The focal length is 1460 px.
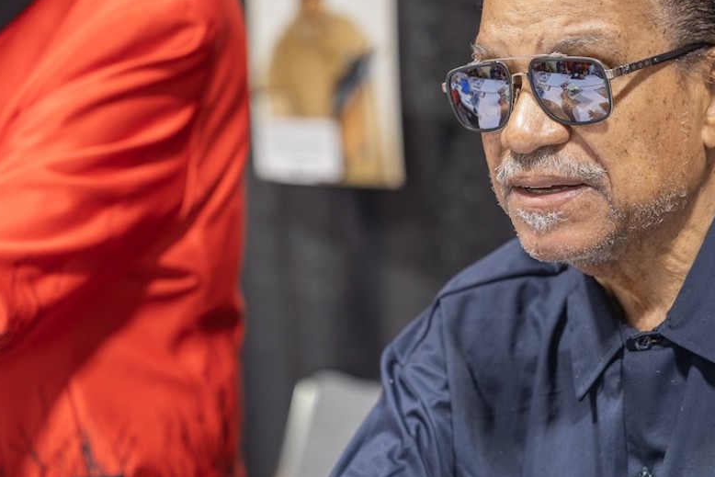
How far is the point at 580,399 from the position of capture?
73.6 inches

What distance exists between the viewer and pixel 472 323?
6.59 ft

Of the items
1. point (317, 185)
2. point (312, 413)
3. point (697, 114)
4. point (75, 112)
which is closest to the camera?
point (697, 114)

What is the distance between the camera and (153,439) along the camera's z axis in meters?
2.37

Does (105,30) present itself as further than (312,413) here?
No

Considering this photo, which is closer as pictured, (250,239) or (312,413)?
(312,413)

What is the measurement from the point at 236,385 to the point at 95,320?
1.11ft

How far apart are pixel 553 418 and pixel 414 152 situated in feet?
5.89

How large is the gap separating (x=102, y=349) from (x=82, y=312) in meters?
0.07

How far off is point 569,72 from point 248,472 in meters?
2.67

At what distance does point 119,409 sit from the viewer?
2.33 meters

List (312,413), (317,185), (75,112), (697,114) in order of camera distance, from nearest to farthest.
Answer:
(697,114) < (75,112) < (312,413) < (317,185)

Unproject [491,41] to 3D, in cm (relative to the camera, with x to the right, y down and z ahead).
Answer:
(17, -25, 184)

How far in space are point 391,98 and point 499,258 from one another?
5.32 feet

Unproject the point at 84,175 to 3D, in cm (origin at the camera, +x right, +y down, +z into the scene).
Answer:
(-41, -9, 219)

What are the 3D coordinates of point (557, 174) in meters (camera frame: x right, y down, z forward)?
(0.25, -0.08, 1.78)

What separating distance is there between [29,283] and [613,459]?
2.94 feet

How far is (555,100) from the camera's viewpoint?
5.77 feet

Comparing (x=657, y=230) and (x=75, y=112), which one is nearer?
(x=657, y=230)

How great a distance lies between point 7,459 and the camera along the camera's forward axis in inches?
90.7

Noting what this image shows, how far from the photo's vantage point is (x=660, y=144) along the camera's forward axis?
1.79m

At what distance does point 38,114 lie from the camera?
2.23 m

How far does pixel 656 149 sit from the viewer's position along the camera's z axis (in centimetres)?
179
